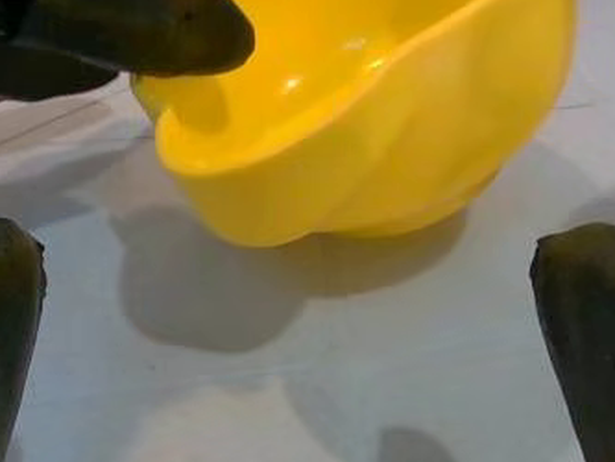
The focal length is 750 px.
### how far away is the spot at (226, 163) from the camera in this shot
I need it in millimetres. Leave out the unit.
155

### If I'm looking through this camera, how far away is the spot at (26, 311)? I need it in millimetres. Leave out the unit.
92

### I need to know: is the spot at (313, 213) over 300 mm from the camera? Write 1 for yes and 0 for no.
0

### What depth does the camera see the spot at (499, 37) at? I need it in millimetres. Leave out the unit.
151

